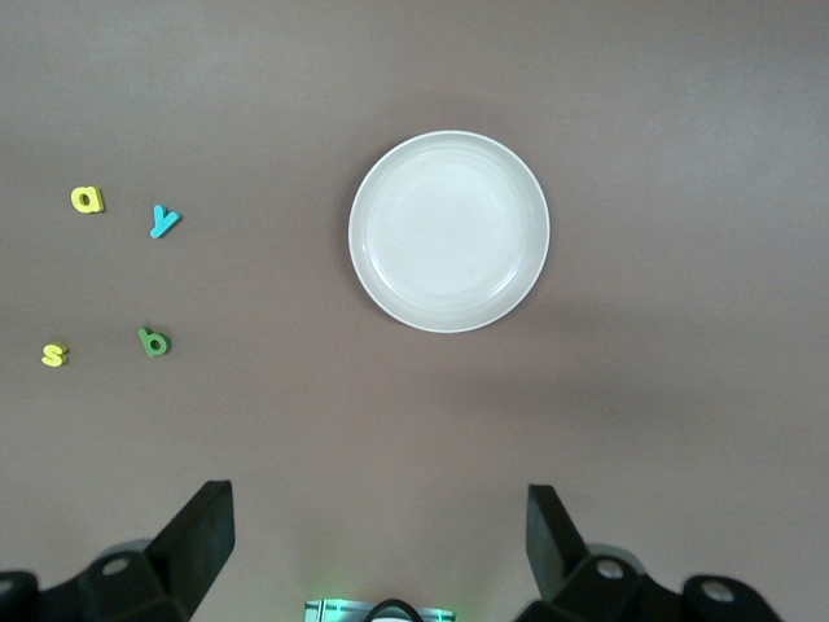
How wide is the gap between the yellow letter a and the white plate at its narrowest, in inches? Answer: 9.5
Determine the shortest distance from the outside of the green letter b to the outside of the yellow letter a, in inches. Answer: 4.9
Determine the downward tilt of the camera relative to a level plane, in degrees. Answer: 74
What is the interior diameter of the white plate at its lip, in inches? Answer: 7.3
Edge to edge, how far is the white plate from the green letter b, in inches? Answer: 8.5
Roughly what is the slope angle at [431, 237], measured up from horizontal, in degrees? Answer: 1
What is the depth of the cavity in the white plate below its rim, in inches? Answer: 0.8
